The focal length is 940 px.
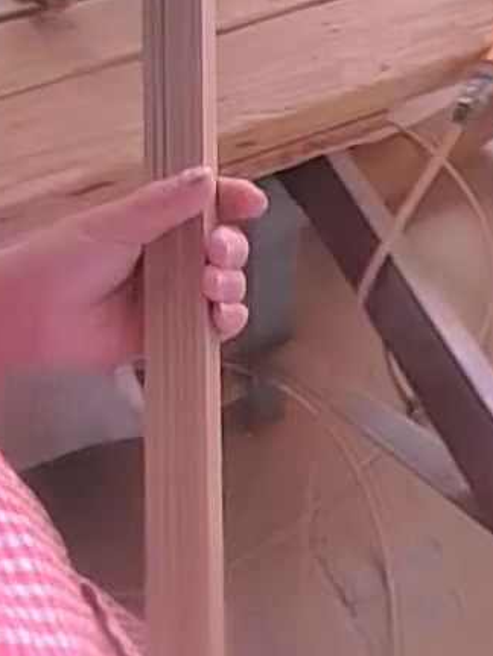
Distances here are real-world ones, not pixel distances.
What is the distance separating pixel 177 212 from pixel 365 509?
3.582 ft

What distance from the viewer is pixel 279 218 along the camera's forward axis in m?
1.041

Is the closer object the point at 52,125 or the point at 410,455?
the point at 52,125

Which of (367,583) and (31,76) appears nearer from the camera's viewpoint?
(31,76)

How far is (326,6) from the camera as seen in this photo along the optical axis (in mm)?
817

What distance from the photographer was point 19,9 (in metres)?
0.793

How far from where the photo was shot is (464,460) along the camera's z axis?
742mm

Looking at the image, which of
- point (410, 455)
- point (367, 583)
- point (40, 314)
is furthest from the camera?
point (367, 583)

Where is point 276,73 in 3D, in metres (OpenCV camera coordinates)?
(0.025, -0.213, 0.785)

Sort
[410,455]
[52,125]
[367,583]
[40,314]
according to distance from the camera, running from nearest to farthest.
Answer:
[40,314] → [52,125] → [410,455] → [367,583]

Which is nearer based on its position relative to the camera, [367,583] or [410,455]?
[410,455]

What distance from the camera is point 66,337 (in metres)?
0.445

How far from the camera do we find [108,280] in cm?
43.8

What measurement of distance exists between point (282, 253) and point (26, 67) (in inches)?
15.64

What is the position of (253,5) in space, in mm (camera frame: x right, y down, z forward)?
(6, -279, 810)

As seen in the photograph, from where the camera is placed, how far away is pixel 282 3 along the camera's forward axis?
2.661 ft

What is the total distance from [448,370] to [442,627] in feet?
2.438

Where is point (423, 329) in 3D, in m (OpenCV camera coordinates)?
(0.147, 0.001, 0.773)

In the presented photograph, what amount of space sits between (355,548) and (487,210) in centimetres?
67.9

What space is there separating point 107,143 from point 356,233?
0.228 metres

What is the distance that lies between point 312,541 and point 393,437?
48.0cm

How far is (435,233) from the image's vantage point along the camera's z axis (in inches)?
66.15

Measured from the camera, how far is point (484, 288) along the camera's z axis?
165.4 cm
